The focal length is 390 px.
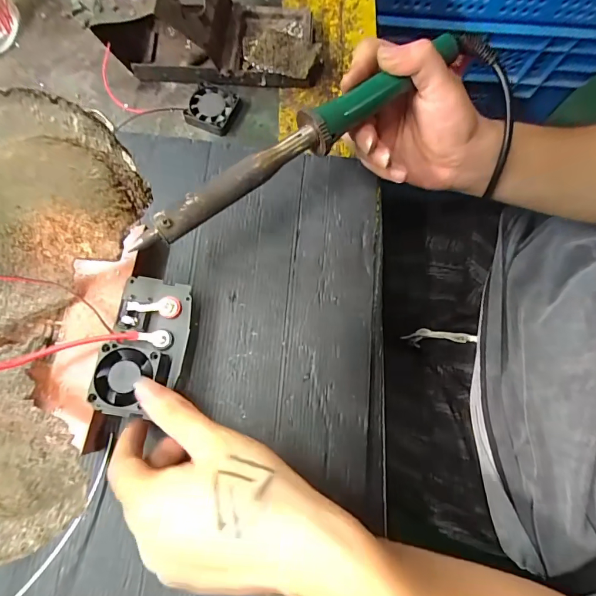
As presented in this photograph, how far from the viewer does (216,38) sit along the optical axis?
321mm

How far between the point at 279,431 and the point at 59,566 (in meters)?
0.17

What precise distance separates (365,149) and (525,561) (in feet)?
1.27

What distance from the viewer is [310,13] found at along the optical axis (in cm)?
36.8

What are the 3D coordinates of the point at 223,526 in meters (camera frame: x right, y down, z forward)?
(-0.037, 0.112, 0.189)

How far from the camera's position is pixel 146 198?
270 mm

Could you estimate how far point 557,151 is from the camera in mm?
305

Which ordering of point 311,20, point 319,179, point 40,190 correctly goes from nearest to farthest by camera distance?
1. point 40,190
2. point 319,179
3. point 311,20

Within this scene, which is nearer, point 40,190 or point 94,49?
point 40,190

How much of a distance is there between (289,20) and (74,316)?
12.66 inches

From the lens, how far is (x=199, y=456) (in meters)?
0.21

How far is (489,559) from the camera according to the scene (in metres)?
0.40

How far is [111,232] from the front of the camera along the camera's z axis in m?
0.27

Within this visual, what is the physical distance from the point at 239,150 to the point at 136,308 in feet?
0.54

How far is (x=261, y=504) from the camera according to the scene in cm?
19.5

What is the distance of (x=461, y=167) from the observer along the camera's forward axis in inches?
11.91

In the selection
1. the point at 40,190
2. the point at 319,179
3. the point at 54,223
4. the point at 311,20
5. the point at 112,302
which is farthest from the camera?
the point at 311,20

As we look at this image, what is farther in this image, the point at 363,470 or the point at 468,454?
the point at 468,454

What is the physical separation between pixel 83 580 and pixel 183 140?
34.2cm

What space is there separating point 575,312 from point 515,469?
0.15 metres

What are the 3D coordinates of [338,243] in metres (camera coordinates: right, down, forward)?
(0.034, -0.045, 0.319)

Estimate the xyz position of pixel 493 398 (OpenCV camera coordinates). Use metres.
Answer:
(0.182, 0.094, 0.361)

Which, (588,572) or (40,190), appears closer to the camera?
(40,190)
